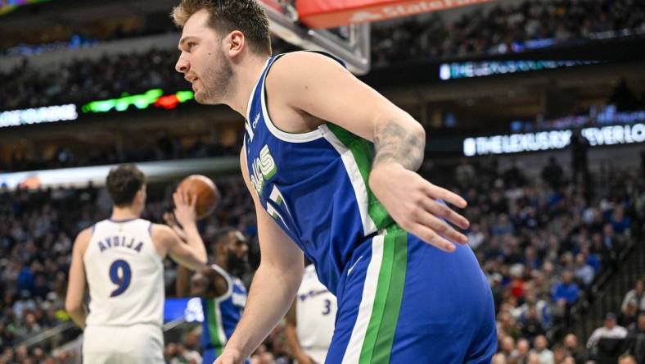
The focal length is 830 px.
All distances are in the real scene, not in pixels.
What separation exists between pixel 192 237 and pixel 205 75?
2.78 meters

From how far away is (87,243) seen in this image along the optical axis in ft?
16.8

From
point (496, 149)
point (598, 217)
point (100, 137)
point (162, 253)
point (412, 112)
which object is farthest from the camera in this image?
point (100, 137)

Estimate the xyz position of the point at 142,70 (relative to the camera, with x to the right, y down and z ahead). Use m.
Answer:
(-5.86, -3.63, 26.97)

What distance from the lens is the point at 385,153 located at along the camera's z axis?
204 centimetres

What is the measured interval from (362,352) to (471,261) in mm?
404

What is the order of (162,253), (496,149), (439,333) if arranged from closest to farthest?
1. (439,333)
2. (162,253)
3. (496,149)

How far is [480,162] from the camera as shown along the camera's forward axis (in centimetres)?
2112

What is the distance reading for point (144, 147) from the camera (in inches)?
1169

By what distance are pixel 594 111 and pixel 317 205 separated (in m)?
19.0

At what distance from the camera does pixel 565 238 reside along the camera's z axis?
15.5 m

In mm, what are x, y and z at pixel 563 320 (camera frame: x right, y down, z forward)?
(3728, 2133, 12852)

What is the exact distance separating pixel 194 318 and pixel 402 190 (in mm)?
5122

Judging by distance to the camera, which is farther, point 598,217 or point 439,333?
point 598,217

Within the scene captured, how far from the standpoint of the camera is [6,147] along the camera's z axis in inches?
1335

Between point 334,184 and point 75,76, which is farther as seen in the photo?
point 75,76

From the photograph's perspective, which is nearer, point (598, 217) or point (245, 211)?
point (598, 217)

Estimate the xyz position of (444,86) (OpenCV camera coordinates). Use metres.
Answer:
(3.25, -2.54, 22.09)

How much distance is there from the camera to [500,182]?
63.2 feet

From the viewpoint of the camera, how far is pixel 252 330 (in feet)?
8.88

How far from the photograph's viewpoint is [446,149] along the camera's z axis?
21.5 m

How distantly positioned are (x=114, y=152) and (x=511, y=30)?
13.8m

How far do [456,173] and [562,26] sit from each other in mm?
4448
